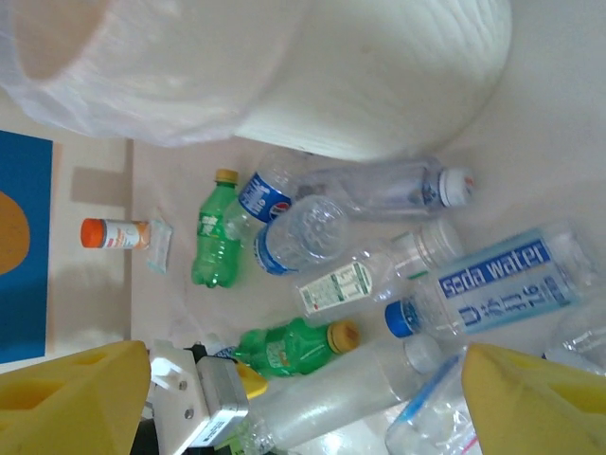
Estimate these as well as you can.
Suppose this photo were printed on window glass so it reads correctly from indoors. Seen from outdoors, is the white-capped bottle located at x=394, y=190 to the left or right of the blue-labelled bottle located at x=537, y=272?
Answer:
Right
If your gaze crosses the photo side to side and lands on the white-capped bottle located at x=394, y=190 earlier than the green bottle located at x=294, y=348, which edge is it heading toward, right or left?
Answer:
Left
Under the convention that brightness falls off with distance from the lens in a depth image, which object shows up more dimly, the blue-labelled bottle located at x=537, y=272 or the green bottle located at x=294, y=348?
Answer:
The green bottle
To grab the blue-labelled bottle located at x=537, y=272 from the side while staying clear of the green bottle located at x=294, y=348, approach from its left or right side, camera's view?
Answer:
Right
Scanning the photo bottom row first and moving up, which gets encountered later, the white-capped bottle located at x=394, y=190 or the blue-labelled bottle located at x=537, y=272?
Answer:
The white-capped bottle
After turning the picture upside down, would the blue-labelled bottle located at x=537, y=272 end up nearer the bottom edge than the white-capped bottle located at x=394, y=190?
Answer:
No
